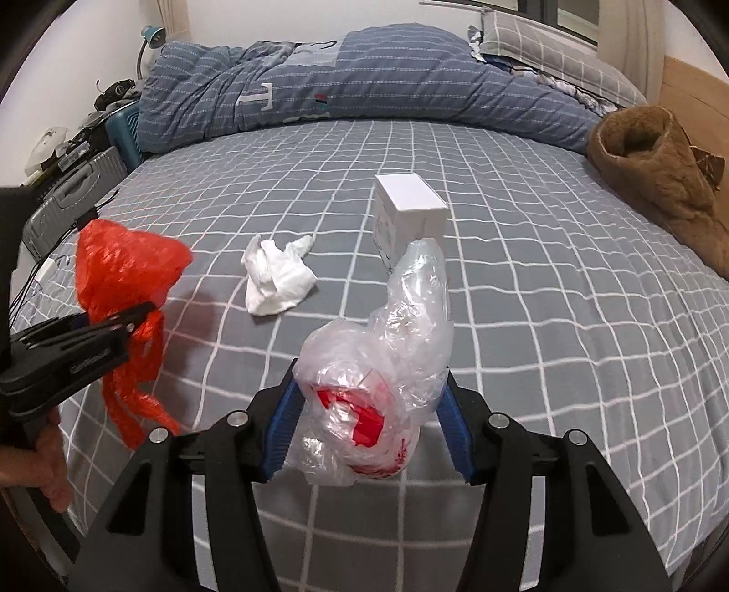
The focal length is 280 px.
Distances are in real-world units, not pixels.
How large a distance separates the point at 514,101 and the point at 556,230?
504 mm

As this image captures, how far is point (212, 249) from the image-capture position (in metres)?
0.277

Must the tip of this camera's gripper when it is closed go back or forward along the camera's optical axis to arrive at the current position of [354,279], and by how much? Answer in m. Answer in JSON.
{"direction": "forward", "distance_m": 0.106}

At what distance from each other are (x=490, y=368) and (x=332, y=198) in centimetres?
27.5

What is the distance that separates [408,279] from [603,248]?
328 millimetres

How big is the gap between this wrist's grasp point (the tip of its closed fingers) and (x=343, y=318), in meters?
0.085

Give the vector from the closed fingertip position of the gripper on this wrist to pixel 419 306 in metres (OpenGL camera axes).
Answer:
(0.016, 0.033, 0.030)

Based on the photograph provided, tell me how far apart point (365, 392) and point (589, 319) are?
0.227 metres

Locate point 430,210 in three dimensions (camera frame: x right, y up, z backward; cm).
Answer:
(4.2, 6.1, -18.9)

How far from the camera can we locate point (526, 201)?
339mm

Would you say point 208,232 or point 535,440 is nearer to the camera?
point 535,440

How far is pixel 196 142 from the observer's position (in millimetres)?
689

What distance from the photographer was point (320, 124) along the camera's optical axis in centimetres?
64.6

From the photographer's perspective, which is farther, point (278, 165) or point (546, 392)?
point (278, 165)

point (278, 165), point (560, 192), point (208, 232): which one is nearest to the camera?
point (208, 232)

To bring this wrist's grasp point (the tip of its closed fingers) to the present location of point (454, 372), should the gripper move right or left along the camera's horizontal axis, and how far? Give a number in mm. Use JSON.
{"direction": "right", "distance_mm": 54}

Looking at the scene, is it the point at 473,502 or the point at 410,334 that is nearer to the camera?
the point at 410,334

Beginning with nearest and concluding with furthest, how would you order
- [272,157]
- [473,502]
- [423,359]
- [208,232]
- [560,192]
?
[423,359]
[473,502]
[208,232]
[560,192]
[272,157]

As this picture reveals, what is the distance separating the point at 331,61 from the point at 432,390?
79.2 cm

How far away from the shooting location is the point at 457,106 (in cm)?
57.4

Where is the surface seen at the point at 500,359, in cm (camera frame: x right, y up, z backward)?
(9.1, -4.3, -17.9)

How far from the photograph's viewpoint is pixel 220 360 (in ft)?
0.611

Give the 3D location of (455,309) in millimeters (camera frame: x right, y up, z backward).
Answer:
(66, -10, -211)

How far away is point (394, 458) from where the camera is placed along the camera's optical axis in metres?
0.081

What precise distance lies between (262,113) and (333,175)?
0.483 metres

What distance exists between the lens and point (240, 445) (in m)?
0.064

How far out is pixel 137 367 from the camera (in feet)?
0.439
